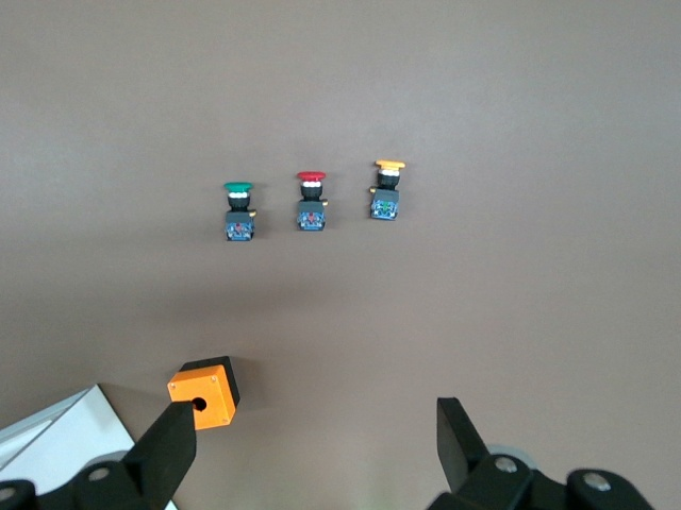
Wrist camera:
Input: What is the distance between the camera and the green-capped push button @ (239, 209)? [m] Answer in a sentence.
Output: The camera is separated from the green-capped push button @ (239, 209) by 0.557 m.
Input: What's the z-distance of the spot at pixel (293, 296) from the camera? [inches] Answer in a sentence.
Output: The distance between the lens and the spot at pixel (293, 296) is 23.7 in.
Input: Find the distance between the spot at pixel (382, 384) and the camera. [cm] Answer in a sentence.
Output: The spot at pixel (382, 384) sits 63.2 cm from the camera.
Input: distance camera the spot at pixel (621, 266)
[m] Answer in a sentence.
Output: The camera sees the spot at pixel (621, 266) at a depth of 0.593 m.
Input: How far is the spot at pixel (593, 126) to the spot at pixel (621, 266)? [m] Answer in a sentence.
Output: The estimated distance from the spot at pixel (621, 266) to the spot at pixel (593, 126) is 0.205 m.
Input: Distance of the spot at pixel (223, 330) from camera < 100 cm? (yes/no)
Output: Yes.
